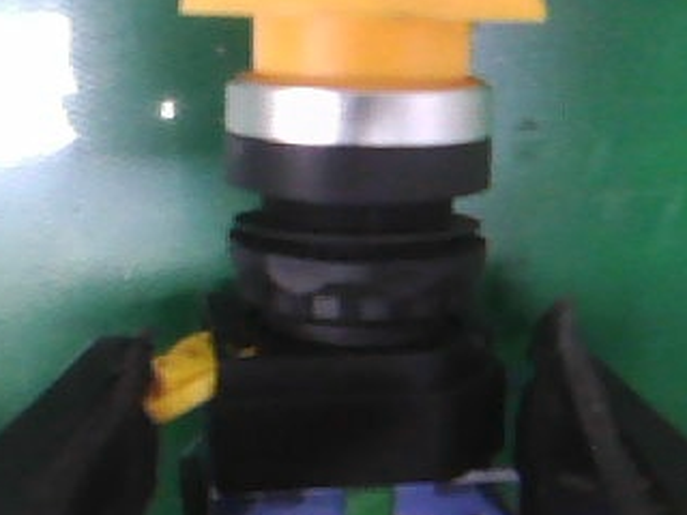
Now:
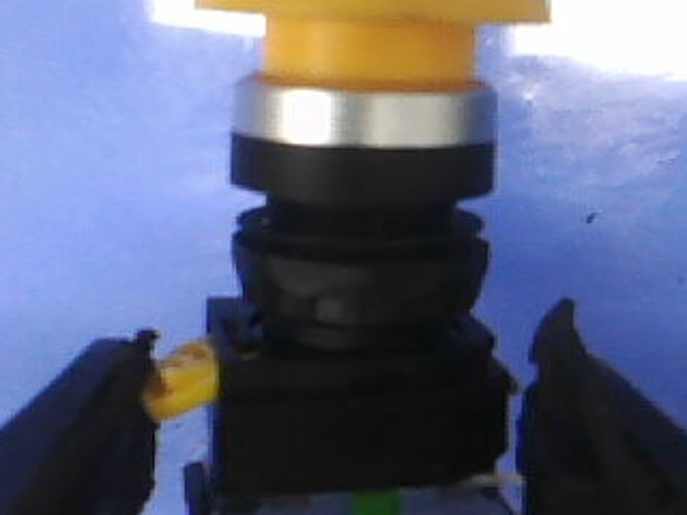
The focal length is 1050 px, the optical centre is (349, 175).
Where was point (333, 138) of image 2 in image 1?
moved
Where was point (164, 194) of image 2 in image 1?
out of view
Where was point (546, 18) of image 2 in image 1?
moved
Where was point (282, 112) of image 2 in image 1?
moved
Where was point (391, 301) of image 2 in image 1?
moved
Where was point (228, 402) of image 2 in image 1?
on the gripper
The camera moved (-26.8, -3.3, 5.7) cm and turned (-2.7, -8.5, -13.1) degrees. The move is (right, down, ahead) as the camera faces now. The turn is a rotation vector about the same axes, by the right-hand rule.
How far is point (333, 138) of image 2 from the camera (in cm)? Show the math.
Same point in image 1: it moved, so can't triangulate
Estimated depth ≈ 10.7 cm
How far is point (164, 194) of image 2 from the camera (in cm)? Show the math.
Same point in image 1: out of view, so can't triangulate
Estimated depth ≈ 17.0 cm
